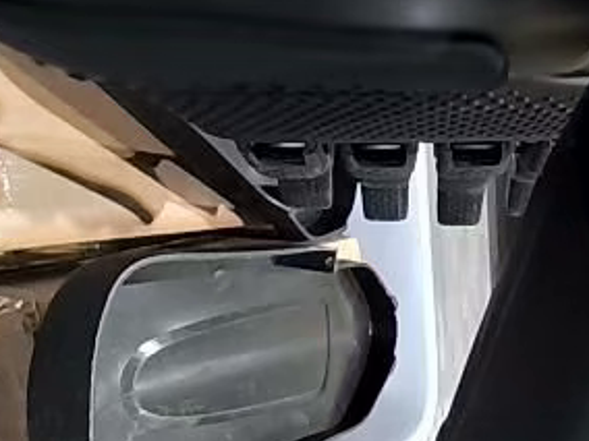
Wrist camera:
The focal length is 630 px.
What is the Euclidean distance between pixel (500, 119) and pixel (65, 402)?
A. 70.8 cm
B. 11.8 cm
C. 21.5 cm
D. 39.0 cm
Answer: C
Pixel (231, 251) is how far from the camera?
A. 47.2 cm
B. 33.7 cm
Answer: B
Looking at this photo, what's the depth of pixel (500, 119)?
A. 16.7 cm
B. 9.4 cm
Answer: B
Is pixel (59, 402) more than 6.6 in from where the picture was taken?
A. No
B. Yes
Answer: B
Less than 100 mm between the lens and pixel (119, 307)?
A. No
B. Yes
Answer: A
